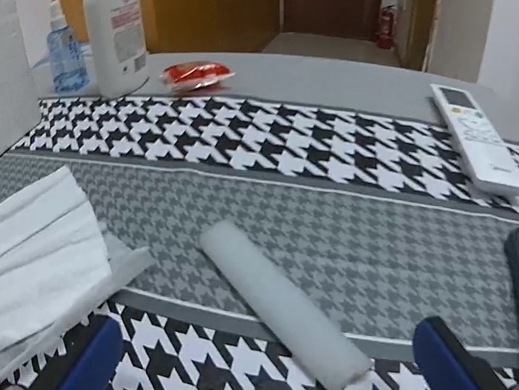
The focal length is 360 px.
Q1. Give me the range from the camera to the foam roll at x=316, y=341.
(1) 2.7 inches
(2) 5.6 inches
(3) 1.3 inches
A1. (2)

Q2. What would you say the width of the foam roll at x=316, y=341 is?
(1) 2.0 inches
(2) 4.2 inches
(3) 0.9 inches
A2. (3)

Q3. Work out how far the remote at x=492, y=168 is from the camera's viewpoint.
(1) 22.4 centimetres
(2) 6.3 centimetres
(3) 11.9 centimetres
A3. (1)

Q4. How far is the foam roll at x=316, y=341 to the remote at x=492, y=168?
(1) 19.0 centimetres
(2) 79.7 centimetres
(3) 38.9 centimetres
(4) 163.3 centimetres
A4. (1)

